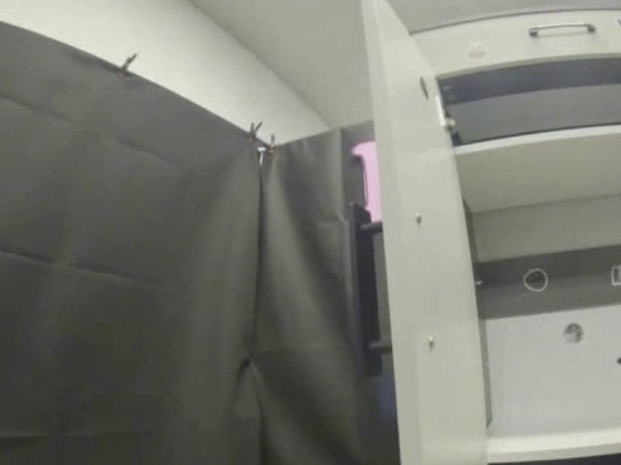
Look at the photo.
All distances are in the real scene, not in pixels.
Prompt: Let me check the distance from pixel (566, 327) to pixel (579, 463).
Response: 11.3 inches

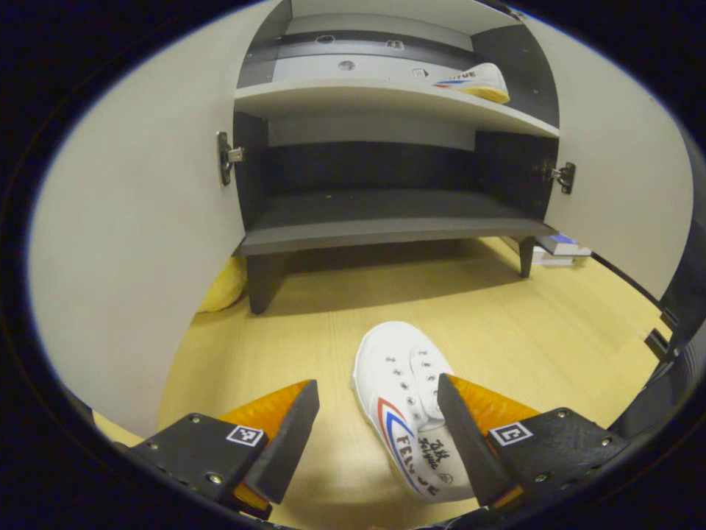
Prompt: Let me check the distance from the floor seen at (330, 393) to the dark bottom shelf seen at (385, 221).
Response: 9.2 inches

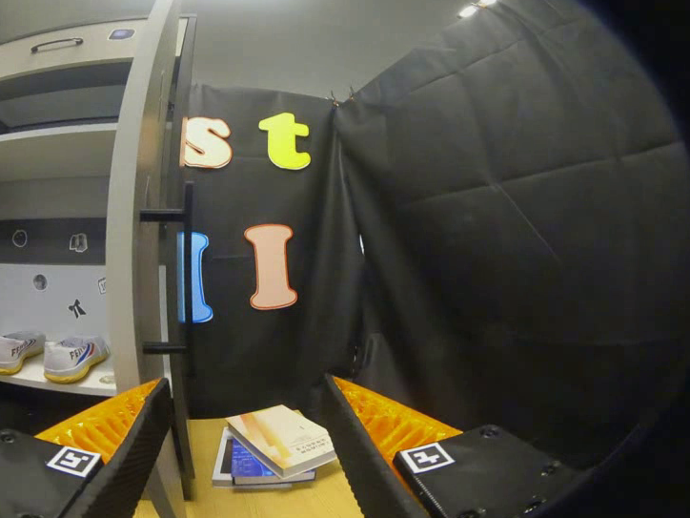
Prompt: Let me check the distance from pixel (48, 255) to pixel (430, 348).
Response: 40.4 inches

